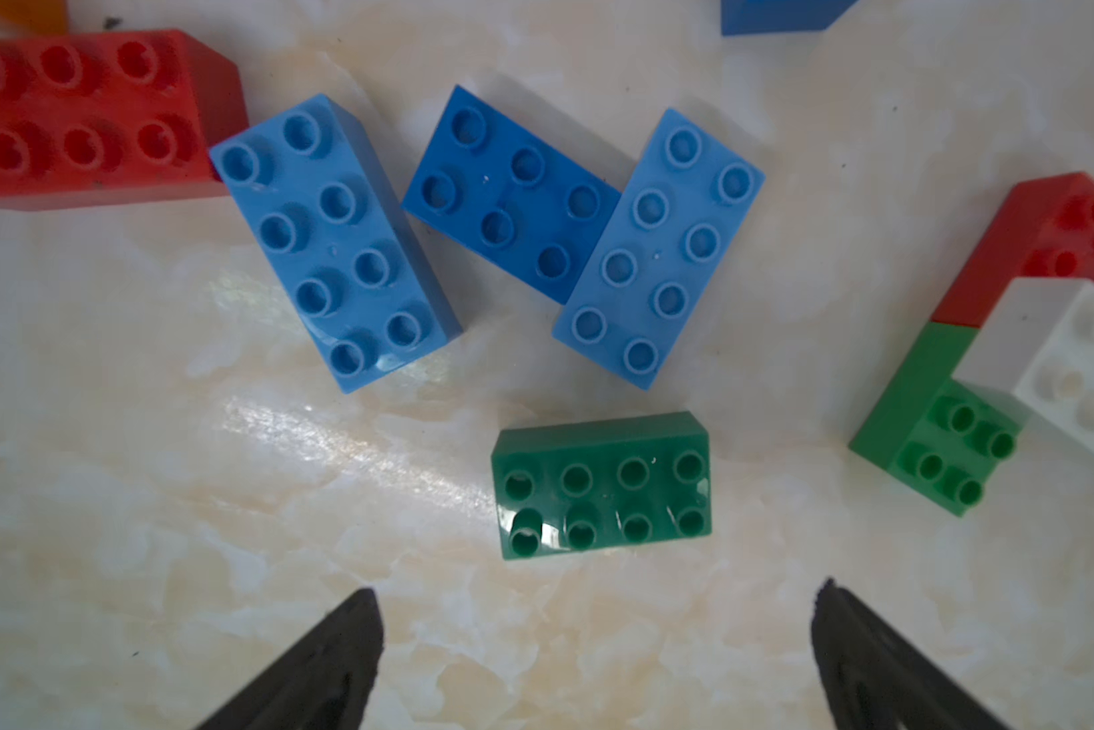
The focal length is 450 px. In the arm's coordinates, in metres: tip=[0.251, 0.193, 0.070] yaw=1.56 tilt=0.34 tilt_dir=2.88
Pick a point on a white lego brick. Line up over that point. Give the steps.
White lego brick: at (1066, 360)
Where the gripper would land: (593, 536)
Offset right in the image ~ 0.122 m
Offset up in the image ~ 0.050 m
Image right, in the arm's axes = (cos(yaw), sin(yaw)) = (cos(1.56), sin(1.56)) = (0.011, 1.000)
Image up, in the arm's axes = (-sin(yaw), cos(yaw)) = (-1.000, 0.011)
Move = offset right * image right + offset up * image up = 0.122 * (0.011, 1.000) + 0.050 * (-1.000, 0.011) = (-0.049, 0.123) m
Target = tip + move = (0.251, 0.193) + (-0.049, 0.123) = (0.202, 0.316) m
Distance to move = sqrt((-0.049)**2 + 0.123**2) = 0.132 m
Already lined up (within 0.02 m)? 0.132 >= 0.02, so no
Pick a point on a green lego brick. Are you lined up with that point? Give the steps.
Green lego brick: at (599, 483)
Where the gripper would land: (593, 536)
Offset right in the image ~ 0.002 m
Offset up in the image ~ 0.014 m
Image right, in the arm's axes = (cos(yaw), sin(yaw)) = (cos(1.56), sin(1.56)) = (0.011, 1.000)
Image up, in the arm's axes = (-sin(yaw), cos(yaw)) = (-1.000, 0.011)
Move = offset right * image right + offset up * image up = 0.002 * (0.011, 1.000) + 0.014 * (-1.000, 0.011) = (-0.014, 0.002) m
Target = tip + move = (0.251, 0.193) + (-0.014, 0.002) = (0.237, 0.195) m
Distance to move = sqrt((-0.014)**2 + 0.002**2) = 0.014 m
Lined up (within 0.02 m)? 0.014 < 0.02, so yes
